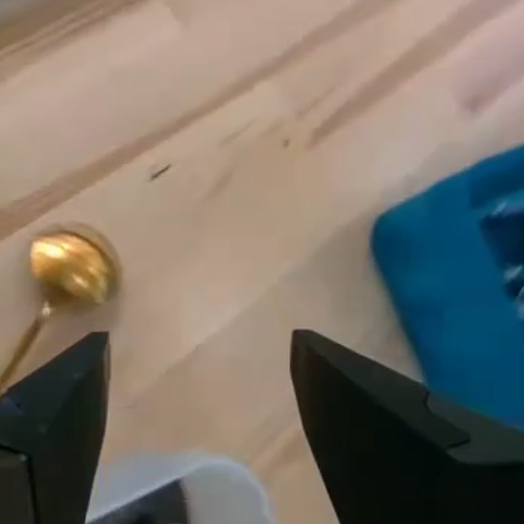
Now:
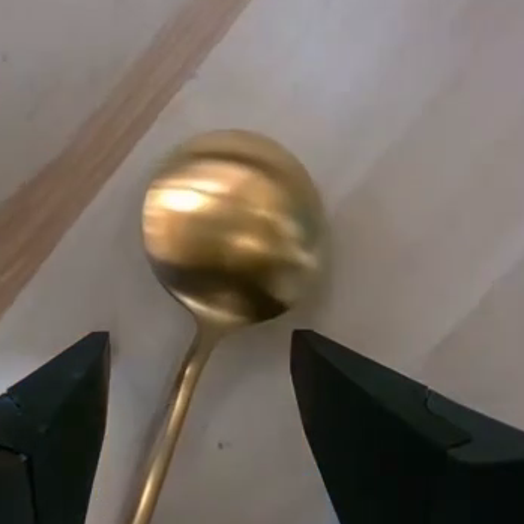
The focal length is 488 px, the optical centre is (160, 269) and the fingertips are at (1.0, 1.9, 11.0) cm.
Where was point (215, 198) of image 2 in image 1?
[70, 253]
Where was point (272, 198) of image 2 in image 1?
[98, 265]
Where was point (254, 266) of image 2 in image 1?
[81, 290]
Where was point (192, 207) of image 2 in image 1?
[58, 253]
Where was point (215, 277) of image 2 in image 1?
[59, 289]
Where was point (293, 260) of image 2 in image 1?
[101, 295]
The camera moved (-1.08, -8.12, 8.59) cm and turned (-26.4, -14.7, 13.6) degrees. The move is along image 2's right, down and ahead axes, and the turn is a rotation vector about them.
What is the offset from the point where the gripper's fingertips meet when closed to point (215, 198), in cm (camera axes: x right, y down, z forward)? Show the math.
Match in image 1: (70, 253)
Lens distortion: small
Corrected for the turn = (70, 253) rotated by (26.4, 14.7, -13.6) degrees = (164, 20)
Parallax in y = 20 - 198 = -178 px
Pixels from centre = 20 - 269 = -249 px
Depth = (focal length · move down - pixels from centre · move ahead) / parallax = (488 · (-8.12) - (-249) · 8.59) / (-178) = (-3962.56 - (-2138.91)) / (-178) = -1823.65 / (-178) = 10.2 cm
Right of the camera = (x - centre x) · depth / focal length = (215 - 160) · 10.2 / 488 = 1.1 cm
Down from the camera = (y - centre y) · depth / focal length = (198 - 269) · 10.2 / 488 = -1.5 cm
Offset = (right, down, depth) - fingertips = (1.1, -1.5, 10.2) - (1.0, 1.9, 11.0) = (0.1, -3.4, -0.8) cm
Is that point where the fingertips would close? no
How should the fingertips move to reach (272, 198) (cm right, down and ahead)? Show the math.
Match in image 1: (98, 265)
Lens distortion: small
Corrected for the turn = (98, 265) rotated by (26.4, 14.7, -13.6) degrees = (197, 24)
Parallax in y = 24 - 198 = -174 px
Pixels from centre = 24 - 269 = -245 px
Depth = (focal length · move down - pixels from centre · move ahead) / parallax = (488 · (-8.12) - (-245) · 8.59) / (-174) = (-3962.56 - (-2104.55)) / (-174) = -1858.01 / (-174) = 10.7 cm
Right of the camera = (x - centre x) · depth / focal length = (272 - 160) · 10.7 / 488 = 2.5 cm
Down from the camera = (y - centre y) · depth / focal length = (198 - 269) · 10.7 / 488 = -1.6 cm
Offset = (right, down, depth) - fingertips = (2.5, -1.6, 10.7) - (1.0, 1.9, 11.0) = (1.5, -3.5, -0.3) cm
Is that point where the fingertips would close? no
